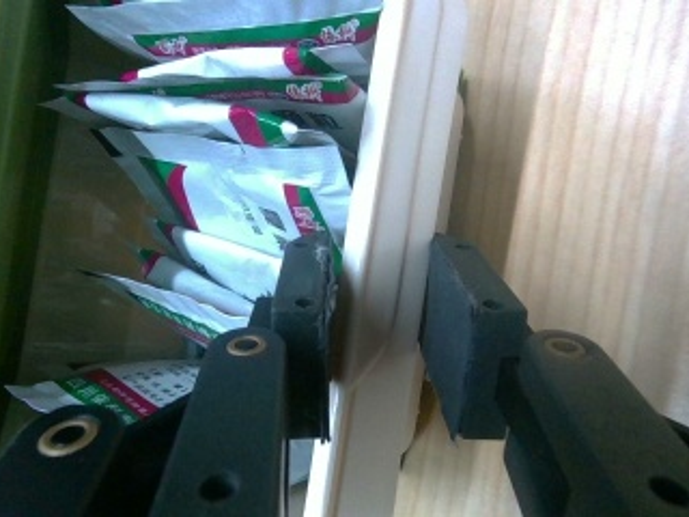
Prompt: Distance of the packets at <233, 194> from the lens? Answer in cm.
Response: Around 10.8 cm.

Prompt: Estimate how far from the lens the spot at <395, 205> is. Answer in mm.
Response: Around 91 mm.

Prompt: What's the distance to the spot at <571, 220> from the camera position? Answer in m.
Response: Around 0.123 m.

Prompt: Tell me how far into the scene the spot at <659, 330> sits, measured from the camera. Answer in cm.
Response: Around 10.3 cm.

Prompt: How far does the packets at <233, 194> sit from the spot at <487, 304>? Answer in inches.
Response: Around 2.5 in.

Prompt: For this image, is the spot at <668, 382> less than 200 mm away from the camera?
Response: Yep.

